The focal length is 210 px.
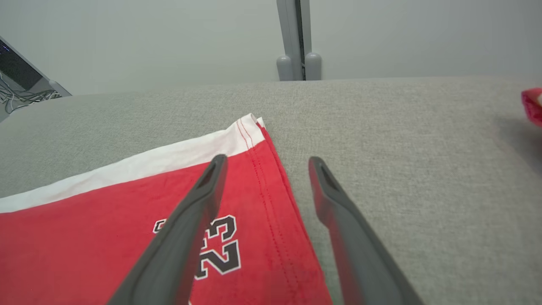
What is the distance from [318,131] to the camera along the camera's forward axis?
0.194 metres

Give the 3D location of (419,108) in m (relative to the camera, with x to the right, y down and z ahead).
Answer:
(0.141, -0.038, 0.194)

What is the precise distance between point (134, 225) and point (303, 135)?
154mm

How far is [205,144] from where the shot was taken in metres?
0.188

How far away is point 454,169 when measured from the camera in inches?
5.83

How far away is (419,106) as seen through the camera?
0.196 metres

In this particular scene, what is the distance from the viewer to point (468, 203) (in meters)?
0.132

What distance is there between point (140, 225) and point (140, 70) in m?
0.660

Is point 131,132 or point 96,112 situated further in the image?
point 96,112

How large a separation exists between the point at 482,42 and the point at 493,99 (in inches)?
12.85

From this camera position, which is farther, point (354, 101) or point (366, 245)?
point (354, 101)

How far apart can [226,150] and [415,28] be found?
45.7 cm

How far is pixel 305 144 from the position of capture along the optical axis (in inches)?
7.32

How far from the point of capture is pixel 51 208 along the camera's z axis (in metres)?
0.174

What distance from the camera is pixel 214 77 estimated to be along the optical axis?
599 millimetres

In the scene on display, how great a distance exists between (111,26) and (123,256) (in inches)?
25.64

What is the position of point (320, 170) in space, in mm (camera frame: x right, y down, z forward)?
(23, 9, 93)

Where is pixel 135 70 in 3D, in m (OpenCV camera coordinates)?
(-0.429, -0.248, 0.653)

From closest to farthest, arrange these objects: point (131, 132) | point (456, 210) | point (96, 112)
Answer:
point (456, 210) < point (131, 132) < point (96, 112)

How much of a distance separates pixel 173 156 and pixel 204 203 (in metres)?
0.123

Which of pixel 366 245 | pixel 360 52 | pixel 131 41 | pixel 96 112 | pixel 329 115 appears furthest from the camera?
pixel 131 41

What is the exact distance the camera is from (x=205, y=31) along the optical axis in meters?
0.497

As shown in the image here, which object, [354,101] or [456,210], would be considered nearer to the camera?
[456,210]
